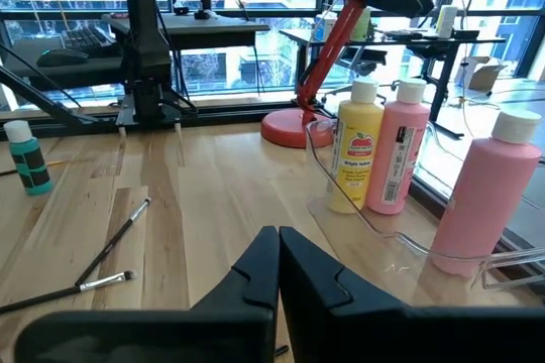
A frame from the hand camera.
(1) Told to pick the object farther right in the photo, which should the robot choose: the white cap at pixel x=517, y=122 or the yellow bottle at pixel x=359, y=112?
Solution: The white cap
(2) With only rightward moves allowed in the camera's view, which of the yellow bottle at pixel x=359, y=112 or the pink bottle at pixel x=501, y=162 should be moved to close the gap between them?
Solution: The yellow bottle
